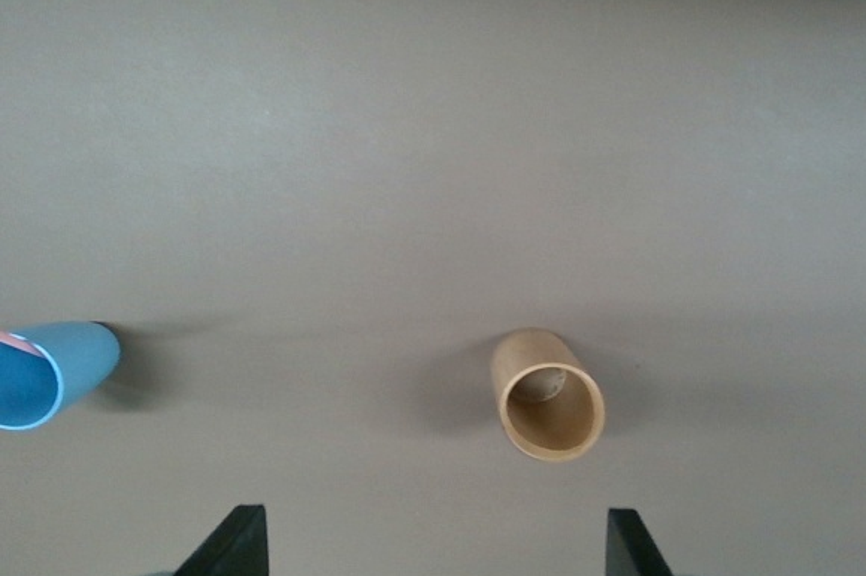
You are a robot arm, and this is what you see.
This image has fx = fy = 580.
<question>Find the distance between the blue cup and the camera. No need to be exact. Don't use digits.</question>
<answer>Forty-seven centimetres</answer>
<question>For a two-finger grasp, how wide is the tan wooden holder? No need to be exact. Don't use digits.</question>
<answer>Eight centimetres</answer>
